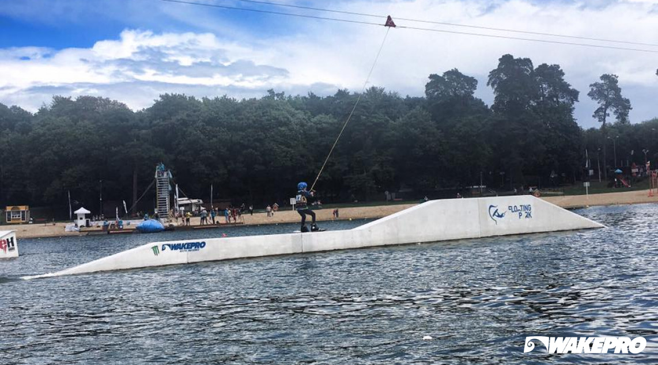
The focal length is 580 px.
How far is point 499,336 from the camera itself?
37.1 feet

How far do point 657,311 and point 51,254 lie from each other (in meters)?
37.8

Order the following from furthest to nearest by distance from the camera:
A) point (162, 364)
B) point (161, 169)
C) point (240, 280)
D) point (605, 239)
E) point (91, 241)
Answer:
point (161, 169)
point (91, 241)
point (605, 239)
point (240, 280)
point (162, 364)

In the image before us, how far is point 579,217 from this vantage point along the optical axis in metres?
33.3

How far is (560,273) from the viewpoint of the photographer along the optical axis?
18.6 metres

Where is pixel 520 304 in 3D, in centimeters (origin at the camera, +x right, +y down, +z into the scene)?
(466, 296, 1414)

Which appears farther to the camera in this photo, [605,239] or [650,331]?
[605,239]

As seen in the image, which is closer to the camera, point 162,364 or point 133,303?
point 162,364

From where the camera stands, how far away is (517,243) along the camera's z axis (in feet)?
88.5

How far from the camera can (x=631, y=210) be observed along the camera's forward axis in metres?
54.1

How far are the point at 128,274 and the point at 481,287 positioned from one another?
13943 millimetres

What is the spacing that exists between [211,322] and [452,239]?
59.9 ft

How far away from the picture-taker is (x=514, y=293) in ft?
51.1

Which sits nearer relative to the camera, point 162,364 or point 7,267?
point 162,364

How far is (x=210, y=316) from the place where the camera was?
14727mm

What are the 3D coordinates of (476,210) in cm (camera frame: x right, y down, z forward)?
(771, 146, 3034)

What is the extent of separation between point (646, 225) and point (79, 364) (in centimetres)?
3330

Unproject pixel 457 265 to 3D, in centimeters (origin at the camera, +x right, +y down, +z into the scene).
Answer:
(466, 301, 2106)

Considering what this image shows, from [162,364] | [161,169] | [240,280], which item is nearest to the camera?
[162,364]

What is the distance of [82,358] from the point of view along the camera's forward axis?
442 inches

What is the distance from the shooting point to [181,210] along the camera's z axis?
3123 inches

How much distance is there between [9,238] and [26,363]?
31.9 metres

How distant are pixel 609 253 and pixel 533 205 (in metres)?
9.28
